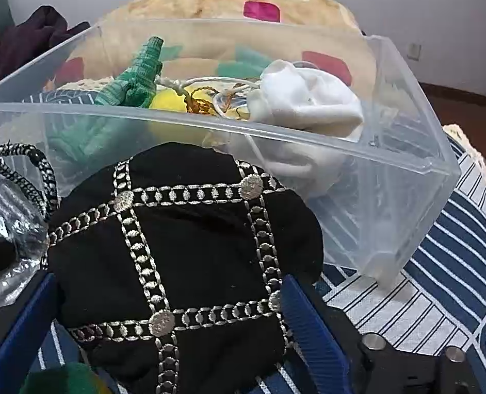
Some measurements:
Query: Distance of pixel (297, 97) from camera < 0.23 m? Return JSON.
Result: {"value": true}
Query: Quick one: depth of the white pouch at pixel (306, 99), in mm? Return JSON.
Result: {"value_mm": 153}
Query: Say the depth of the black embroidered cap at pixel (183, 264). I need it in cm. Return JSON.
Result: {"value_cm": 10.7}
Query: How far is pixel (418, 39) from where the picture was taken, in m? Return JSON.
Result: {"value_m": 1.400}
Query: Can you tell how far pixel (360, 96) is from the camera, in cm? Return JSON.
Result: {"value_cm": 25.2}
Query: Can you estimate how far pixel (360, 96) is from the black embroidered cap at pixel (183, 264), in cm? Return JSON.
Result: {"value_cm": 21.9}
